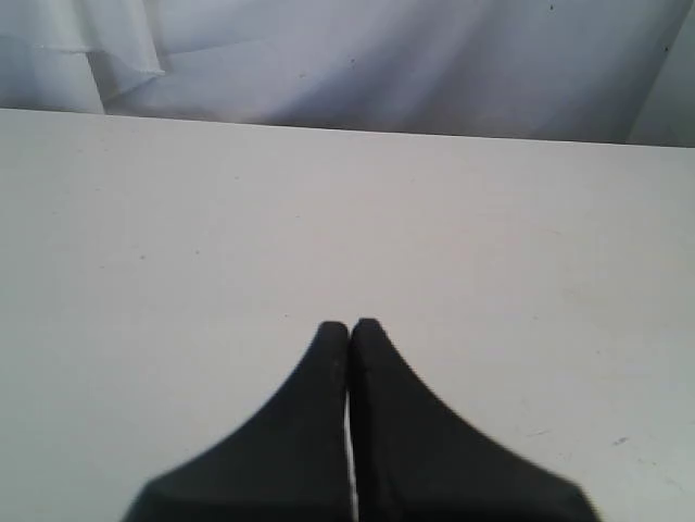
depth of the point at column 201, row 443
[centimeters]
30.1 cm
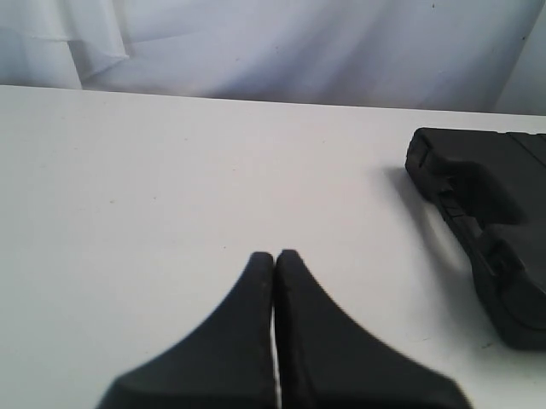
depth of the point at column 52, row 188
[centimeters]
45.3 cm
